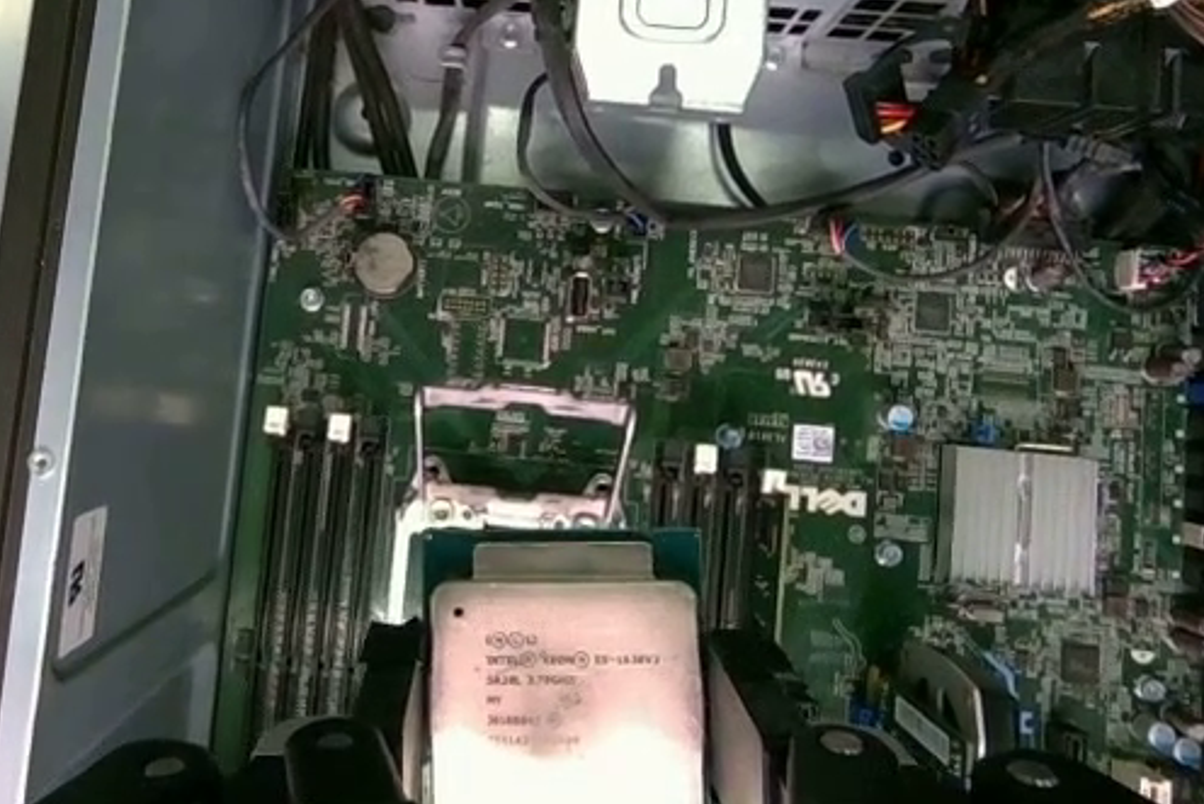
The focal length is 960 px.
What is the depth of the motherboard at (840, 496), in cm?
30.9
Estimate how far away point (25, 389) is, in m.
0.174
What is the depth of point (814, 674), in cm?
30.3
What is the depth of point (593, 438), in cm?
31.4
